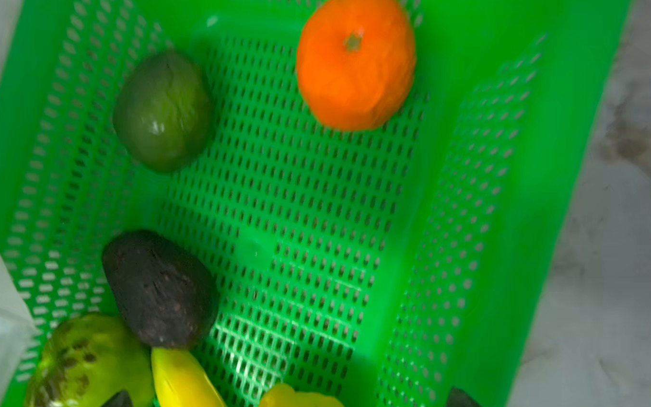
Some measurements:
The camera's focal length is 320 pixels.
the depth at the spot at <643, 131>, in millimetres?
Roughly 204 millimetres from the viewpoint.

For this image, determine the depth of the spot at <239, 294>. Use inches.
Estimated at 8.6 inches.

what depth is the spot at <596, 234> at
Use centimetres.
That's 20.1 centimetres.

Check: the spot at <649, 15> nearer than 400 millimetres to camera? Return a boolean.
True

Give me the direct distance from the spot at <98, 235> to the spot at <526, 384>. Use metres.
Looks like 0.286 metres.

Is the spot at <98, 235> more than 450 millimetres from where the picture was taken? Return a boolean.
False

